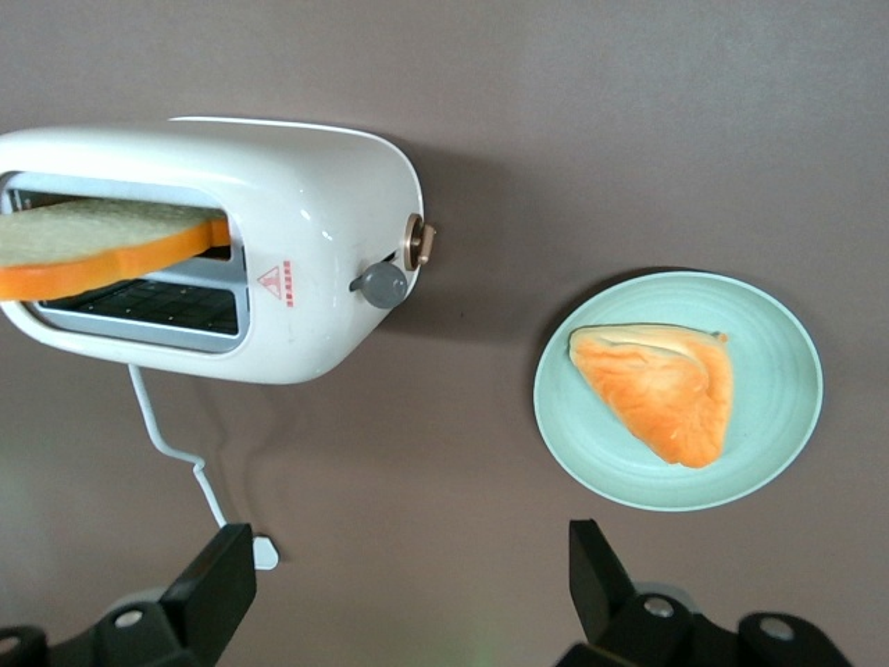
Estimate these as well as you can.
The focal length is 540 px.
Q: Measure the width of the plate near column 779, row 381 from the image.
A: ~0.204 meters.
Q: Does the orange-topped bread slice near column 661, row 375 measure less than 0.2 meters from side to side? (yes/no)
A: Yes.
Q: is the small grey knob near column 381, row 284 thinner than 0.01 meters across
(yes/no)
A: No.
